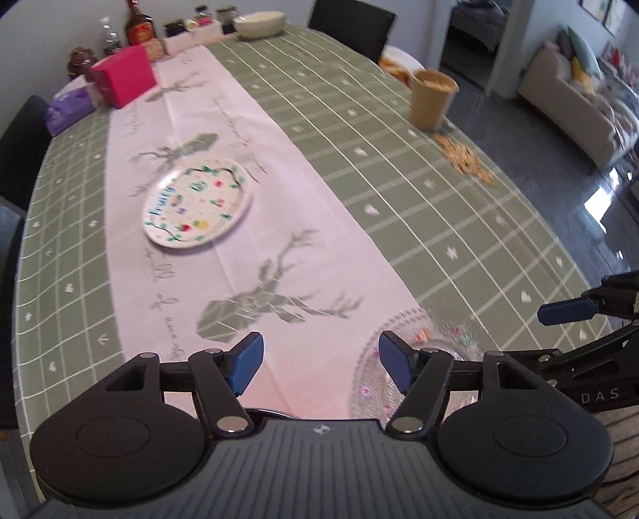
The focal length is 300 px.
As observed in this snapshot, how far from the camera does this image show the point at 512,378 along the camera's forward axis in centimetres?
7.5

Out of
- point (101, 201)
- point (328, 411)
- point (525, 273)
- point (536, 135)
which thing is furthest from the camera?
point (536, 135)

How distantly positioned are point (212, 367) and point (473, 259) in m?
0.304

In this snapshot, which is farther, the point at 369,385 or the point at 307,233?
the point at 307,233

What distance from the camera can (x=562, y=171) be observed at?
1504mm

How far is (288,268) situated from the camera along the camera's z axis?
301 millimetres

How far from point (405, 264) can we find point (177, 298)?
0.241 meters

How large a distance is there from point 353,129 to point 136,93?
526 mm

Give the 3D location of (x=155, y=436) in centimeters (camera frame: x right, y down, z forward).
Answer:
(-3.4, 3.5, 4.8)

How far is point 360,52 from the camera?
1.919 feet

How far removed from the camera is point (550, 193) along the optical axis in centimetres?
138.8

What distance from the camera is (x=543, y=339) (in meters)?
0.258

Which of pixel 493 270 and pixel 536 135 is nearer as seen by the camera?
pixel 493 270

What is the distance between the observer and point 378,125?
16.65 inches

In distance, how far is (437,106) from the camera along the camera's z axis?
1.238 feet

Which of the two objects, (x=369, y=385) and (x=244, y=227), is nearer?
(x=369, y=385)

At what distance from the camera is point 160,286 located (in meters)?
0.291

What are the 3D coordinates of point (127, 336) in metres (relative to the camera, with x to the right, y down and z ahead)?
(-0.204, 0.074, 0.261)

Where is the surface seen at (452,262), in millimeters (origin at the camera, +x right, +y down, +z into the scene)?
(144, -5, 306)

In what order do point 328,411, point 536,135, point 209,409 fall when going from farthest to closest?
point 536,135, point 328,411, point 209,409

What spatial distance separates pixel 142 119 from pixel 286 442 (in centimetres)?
62.6

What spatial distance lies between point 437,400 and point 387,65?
1078mm

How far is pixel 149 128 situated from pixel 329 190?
1.231ft
